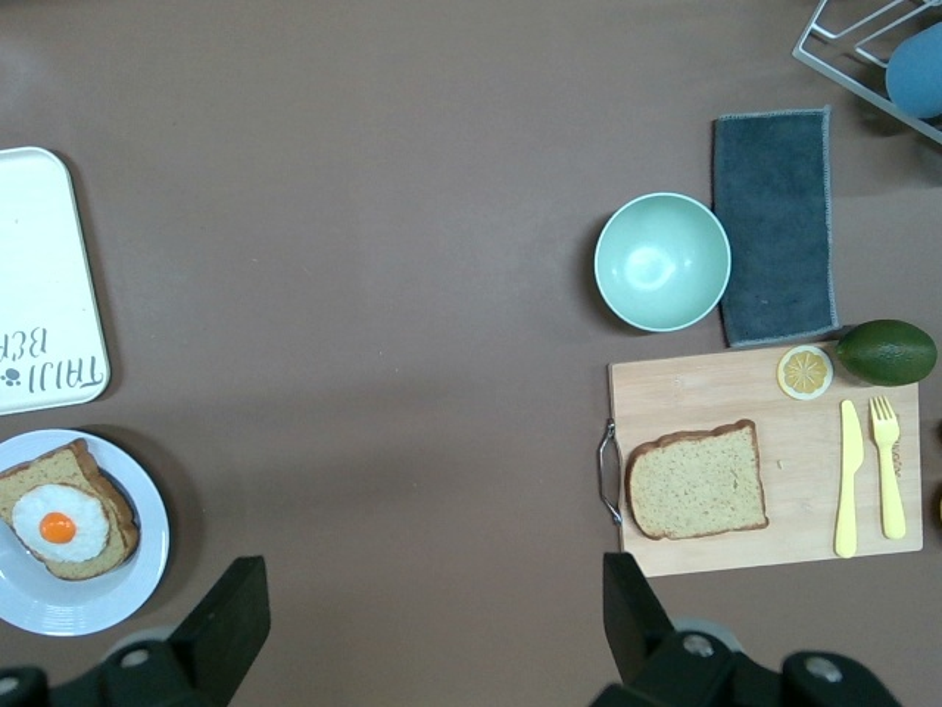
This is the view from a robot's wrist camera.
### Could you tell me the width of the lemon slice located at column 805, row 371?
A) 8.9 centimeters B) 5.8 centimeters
B

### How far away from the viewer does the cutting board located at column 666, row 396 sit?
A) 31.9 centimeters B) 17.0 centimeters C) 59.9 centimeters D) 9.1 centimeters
C

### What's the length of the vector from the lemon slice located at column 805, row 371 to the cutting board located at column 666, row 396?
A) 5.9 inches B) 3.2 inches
A

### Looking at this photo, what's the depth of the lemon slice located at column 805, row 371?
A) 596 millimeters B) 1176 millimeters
A

